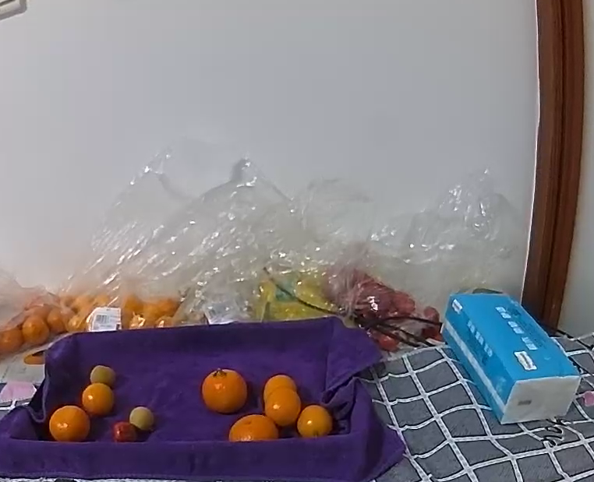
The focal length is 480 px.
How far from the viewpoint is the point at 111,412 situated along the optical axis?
0.446m

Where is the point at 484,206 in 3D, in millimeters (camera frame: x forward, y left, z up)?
(604, -245, 53)

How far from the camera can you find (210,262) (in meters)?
0.606

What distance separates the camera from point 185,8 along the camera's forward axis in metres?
0.588

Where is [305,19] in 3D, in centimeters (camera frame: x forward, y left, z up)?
(60.7, -1.1, 30.5)

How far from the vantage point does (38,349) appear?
58.4cm

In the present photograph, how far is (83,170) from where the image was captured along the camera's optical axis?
0.639 m

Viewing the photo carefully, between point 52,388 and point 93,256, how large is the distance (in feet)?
0.700

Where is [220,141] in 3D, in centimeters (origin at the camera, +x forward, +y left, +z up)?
(64.7, 10.3, 13.9)

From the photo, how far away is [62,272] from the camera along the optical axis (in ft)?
2.226

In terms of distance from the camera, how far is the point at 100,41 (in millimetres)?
589

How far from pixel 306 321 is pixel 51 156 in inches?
17.09

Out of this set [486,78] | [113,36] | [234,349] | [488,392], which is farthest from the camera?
[486,78]

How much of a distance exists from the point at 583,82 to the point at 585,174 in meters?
0.140

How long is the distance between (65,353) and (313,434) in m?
0.314

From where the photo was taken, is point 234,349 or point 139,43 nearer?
point 234,349

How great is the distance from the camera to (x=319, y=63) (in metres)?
0.627

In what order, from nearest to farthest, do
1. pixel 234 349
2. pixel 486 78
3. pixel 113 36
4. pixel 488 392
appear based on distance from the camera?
pixel 488 392 < pixel 234 349 < pixel 113 36 < pixel 486 78

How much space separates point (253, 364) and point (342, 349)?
103mm

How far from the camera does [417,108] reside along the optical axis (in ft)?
2.147

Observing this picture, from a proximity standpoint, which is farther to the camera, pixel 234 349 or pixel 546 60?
pixel 546 60

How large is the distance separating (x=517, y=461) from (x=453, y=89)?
1.666ft
